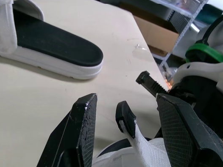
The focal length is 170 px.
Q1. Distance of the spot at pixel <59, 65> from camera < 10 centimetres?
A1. No.

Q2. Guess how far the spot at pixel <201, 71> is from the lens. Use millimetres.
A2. Roughly 149 millimetres.

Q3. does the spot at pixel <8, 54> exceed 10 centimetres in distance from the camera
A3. Yes.

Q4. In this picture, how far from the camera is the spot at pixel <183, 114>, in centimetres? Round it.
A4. Roughly 7 centimetres.

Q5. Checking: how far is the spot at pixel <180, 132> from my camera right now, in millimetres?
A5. Roughly 68 millimetres.

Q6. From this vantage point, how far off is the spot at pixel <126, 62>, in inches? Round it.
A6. Roughly 13 inches.

